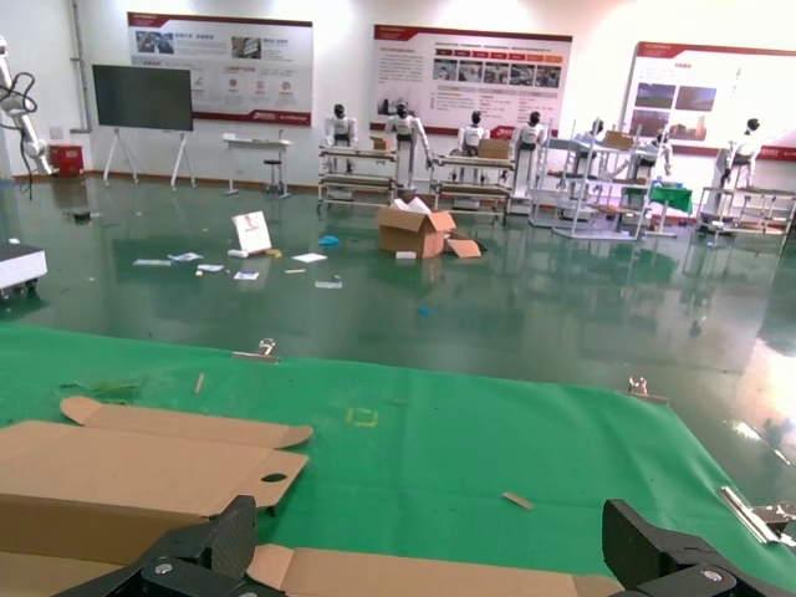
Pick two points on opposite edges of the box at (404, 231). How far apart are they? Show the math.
Physical span ≈ 59.5 cm
Endpoints: (378, 229), (444, 235)
Span in the image = sqrt((444 - 378)^2 + (235 - 229)^2) = 66 px
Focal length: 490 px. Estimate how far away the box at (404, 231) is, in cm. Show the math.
Distance from the camera = focal length * physical span / span in the image = 490 * 59.5 / 66 = 441.7 cm
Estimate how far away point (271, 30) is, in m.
5.678
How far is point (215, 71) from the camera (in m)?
5.859
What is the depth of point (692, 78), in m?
4.794
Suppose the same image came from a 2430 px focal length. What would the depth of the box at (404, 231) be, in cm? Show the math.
Distance from the camera = focal length * physical span / span in the image = 2430 * 59.5 / 66 = 2190.7 cm
